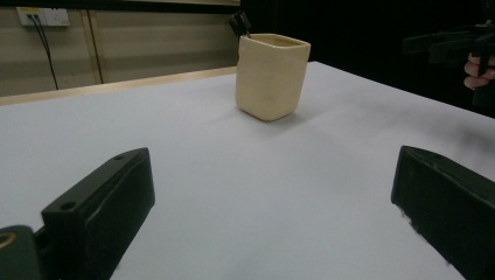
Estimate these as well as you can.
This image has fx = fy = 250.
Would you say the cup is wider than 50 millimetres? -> Yes
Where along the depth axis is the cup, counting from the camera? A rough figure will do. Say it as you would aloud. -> Three hundred twenty-four millimetres
